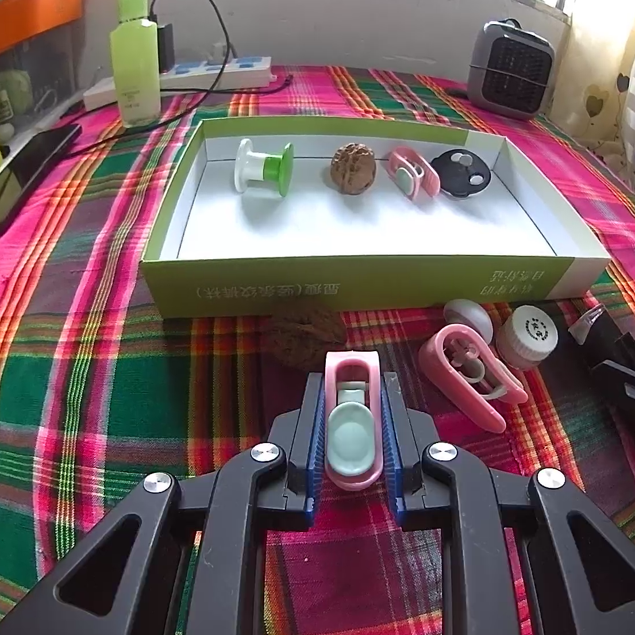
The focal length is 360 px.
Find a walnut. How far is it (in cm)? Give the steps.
Position in the image: (352, 168)
Edges: (330, 168), (376, 168)
Apparent size = 376 − 330 = 46 px
Physical size ≈ 2.9 cm
Depth = focal length × physical size / apparent size = 360 × 2.9 / 46 = 22.7 cm
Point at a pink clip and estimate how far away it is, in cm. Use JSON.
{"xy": [458, 353], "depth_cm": 13.8}
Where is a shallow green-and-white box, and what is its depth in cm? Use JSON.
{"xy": [522, 218], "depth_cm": 23.8}
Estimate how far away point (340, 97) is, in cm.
36.5
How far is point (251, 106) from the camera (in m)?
0.316
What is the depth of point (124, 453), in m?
0.108
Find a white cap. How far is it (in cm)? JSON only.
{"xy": [528, 334], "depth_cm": 14.6}
